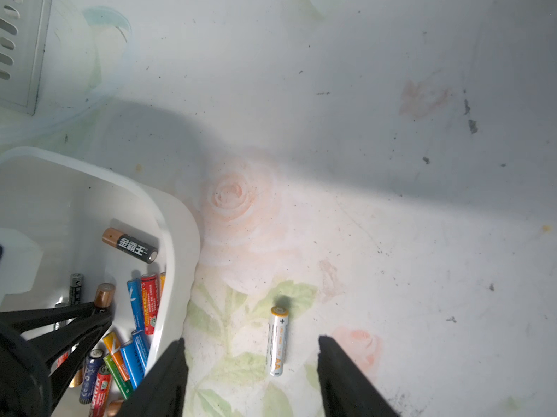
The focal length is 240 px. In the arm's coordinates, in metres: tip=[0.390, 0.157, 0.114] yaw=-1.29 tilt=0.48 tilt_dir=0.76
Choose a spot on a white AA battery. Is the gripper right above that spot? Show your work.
White AA battery: at (279, 313)
Spot straight below the gripper: (275, 272)
Error right in the picture ≈ 0.005 m
Error up in the picture ≈ -0.027 m
Picture right, in the arm's axes = (cos(yaw), sin(yaw)) = (cos(-1.29), sin(-1.29)) = (0.277, -0.961)
Picture up, in the arm's axes = (-sin(yaw), cos(yaw)) = (0.961, 0.277)
Move = error right × picture right + error up × picture up = 0.005 × (0.277, -0.961) + (-0.027) × (0.961, 0.277) = (-0.025, -0.012) m
New position = tip + move = (0.390, 0.157) + (-0.025, -0.012) = (0.365, 0.145) m
Distance to move = √((-0.025)² + (-0.012)²) = 0.028 m
Lined up (within 0.02 m)? 0.028 ≥ 0.02, so no
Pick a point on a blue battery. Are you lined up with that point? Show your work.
Blue battery: at (133, 283)
Spot straight below the gripper: (275, 272)
Error right in the picture ≈ -0.128 m
Error up in the picture ≈ -0.016 m
Picture right, in the arm's axes = (cos(yaw), sin(yaw)) = (cos(-1.29), sin(-1.29)) = (0.277, -0.961)
Picture up, in the arm's axes = (-sin(yaw), cos(yaw)) = (0.961, 0.277)
Move = error right × picture right + error up × picture up = -0.128 × (0.277, -0.961) + (-0.016) × (0.961, 0.277) = (-0.051, 0.119) m
New position = tip + move = (0.390, 0.157) + (-0.051, 0.119) = (0.339, 0.276) m
Distance to move = √((-0.051)² + 0.119²) = 0.129 m
Lined up (within 0.02 m)? 0.129 ≥ 0.02, so no
